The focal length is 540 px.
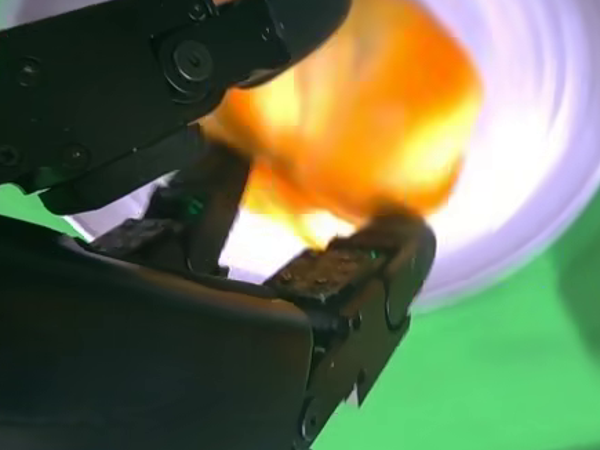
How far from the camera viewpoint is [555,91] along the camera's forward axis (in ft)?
0.520

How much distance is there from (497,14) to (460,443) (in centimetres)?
32.2

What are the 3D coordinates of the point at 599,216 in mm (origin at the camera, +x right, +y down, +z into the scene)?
(119, -4, 208)

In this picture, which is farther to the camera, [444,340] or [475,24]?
[444,340]

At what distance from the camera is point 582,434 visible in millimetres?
360

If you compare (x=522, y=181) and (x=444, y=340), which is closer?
(x=522, y=181)

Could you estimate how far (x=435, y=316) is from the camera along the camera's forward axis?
0.887 ft

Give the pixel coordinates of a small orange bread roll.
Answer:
[357, 124]

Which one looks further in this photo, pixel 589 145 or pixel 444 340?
pixel 444 340

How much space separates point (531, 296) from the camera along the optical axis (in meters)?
0.251

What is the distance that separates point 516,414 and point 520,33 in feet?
0.893

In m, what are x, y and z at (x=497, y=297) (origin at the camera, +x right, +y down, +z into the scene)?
(0.094, 0.034, 0.254)

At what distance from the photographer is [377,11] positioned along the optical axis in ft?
0.453

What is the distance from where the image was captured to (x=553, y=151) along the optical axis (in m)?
0.176

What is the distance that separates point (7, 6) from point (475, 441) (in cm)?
36.8

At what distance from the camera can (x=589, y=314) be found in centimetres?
25.7

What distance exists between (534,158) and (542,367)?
6.55 inches

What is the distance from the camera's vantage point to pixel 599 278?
0.237m
